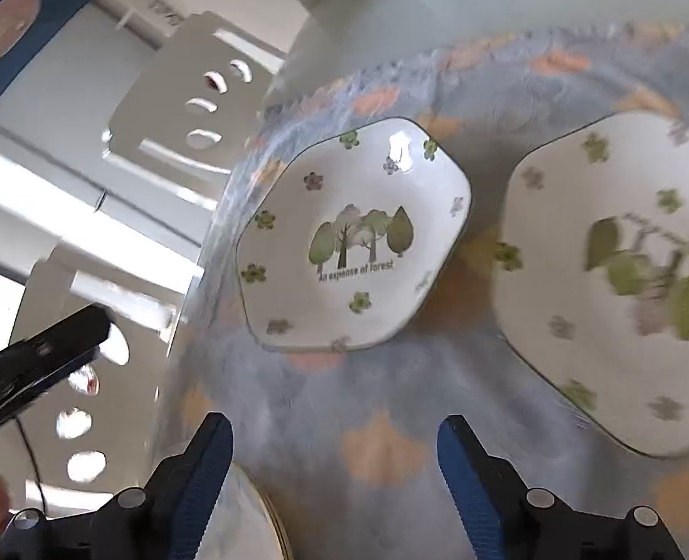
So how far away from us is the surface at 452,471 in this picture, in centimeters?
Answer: 9.8 centimeters.
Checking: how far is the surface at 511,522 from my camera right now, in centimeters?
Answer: 6.5 centimeters.
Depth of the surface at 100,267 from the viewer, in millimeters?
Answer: 429 millimeters.
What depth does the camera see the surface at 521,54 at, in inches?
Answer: 11.4 inches.
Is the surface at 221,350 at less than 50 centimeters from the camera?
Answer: Yes.
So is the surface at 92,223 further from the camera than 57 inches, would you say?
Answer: No.
